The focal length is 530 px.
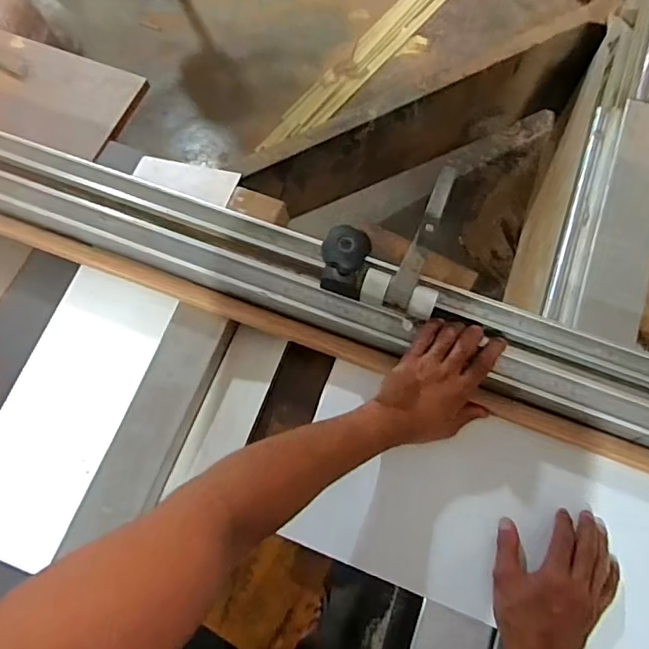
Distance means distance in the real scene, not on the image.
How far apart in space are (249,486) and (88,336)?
1.261ft

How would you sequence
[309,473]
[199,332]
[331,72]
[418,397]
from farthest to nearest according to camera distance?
1. [331,72]
2. [199,332]
3. [418,397]
4. [309,473]

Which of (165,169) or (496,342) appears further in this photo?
(165,169)

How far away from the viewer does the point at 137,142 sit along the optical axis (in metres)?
1.903

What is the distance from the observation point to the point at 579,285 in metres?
0.686

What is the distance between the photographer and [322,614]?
1291 mm

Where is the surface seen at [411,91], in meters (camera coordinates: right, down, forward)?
(0.215, -0.581, 1.312)

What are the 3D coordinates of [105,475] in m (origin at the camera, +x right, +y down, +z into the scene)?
(-0.248, 0.170, 0.602)

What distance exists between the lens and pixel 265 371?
663 millimetres

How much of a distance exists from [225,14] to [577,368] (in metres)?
1.984

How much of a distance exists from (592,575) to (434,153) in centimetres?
126.2

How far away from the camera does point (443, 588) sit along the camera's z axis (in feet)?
1.843

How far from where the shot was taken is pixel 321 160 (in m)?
1.333

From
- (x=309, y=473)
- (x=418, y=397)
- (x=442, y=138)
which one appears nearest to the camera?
(x=309, y=473)

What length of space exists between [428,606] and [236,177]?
587 mm

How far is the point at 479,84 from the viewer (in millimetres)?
1324

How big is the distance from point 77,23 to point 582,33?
5.137ft

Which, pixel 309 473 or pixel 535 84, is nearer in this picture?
pixel 309 473

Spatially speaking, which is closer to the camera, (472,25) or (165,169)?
(165,169)

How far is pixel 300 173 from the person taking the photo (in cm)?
133.5

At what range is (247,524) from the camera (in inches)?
15.11

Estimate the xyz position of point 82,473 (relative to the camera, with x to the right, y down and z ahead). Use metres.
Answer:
(-0.288, 0.176, 0.632)

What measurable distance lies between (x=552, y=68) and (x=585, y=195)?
942 millimetres
